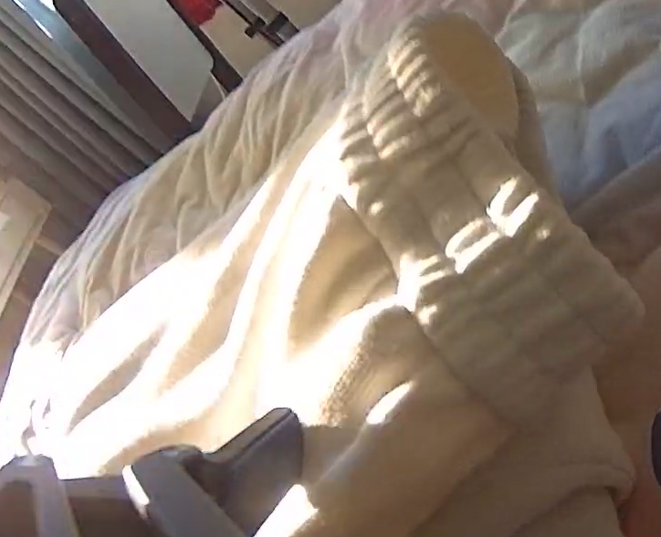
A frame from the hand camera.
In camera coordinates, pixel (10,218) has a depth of 1.8 metres.
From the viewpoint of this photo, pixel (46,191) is 2.0 metres away.
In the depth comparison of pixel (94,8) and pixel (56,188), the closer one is pixel (94,8).
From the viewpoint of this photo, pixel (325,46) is 0.6 metres away.
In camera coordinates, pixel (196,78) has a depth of 1.2 metres.
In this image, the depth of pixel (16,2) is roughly 1.6 metres.
